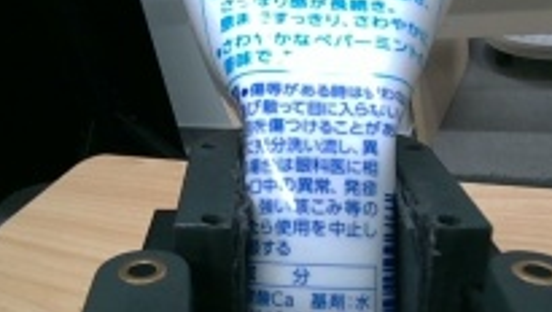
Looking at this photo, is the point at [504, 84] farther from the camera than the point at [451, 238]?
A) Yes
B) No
A) Yes
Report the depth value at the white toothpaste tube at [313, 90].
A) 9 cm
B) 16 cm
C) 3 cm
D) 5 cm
A) 9 cm
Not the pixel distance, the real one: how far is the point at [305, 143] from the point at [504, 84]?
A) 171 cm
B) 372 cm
A) 171 cm
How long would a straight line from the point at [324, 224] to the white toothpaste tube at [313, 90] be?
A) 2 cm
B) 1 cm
A) 2 cm
